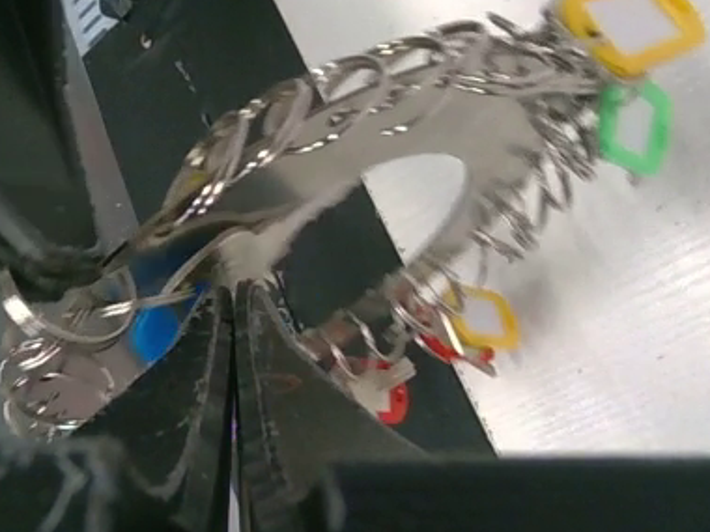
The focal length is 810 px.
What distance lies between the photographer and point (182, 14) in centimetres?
42.4

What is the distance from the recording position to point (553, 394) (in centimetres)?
32.4

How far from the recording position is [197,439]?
78 mm

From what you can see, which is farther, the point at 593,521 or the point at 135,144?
the point at 135,144

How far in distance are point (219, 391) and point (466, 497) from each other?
2.59 inches

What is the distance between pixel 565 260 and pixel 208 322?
228mm

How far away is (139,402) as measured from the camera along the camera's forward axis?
3.51 inches

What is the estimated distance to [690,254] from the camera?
0.303m

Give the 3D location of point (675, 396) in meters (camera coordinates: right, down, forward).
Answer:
(0.110, 0.045, 0.304)

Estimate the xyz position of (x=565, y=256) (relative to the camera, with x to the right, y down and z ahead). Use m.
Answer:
(0.079, -0.004, 0.323)

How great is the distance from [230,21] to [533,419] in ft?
0.791

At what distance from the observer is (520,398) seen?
330 millimetres

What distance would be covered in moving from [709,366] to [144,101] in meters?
0.300

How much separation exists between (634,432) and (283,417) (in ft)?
0.826

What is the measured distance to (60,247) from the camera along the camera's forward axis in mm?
117

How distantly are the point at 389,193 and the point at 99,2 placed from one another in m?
0.228

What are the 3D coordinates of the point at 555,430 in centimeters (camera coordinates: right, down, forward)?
(7.4, 6.1, 32.3)

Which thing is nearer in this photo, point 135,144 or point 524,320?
point 524,320

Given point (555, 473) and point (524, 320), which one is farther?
point (524, 320)

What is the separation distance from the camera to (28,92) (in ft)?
0.408

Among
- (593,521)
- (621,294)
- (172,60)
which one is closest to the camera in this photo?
(593,521)

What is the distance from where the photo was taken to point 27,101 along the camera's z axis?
123 mm

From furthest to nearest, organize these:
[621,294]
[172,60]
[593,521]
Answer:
[172,60], [621,294], [593,521]
